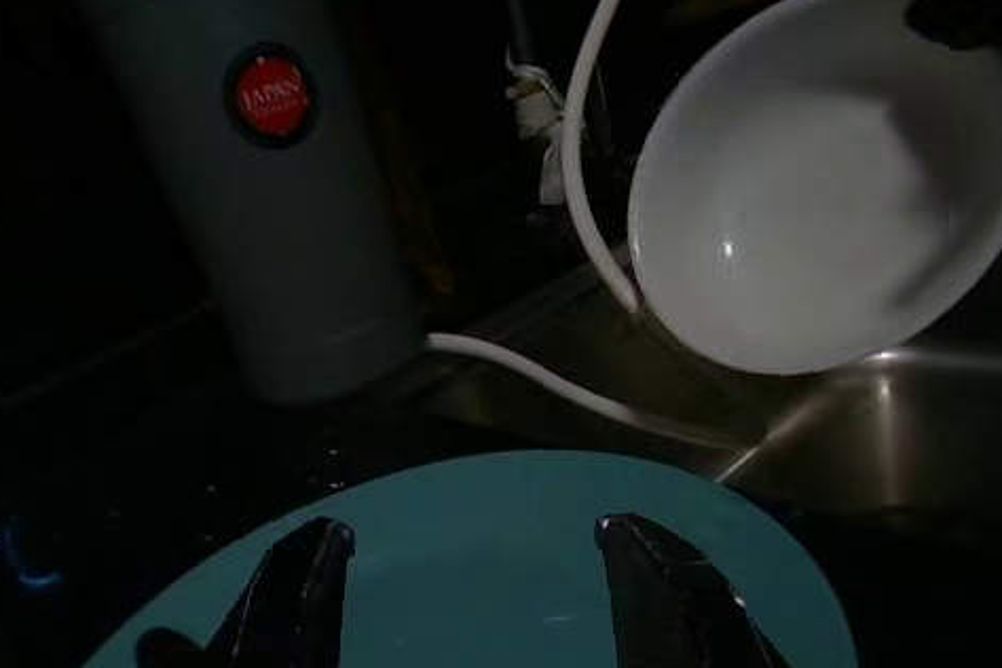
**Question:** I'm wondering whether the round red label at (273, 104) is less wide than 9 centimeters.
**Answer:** yes

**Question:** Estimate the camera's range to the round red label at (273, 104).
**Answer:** About 41.1 centimeters from the camera.

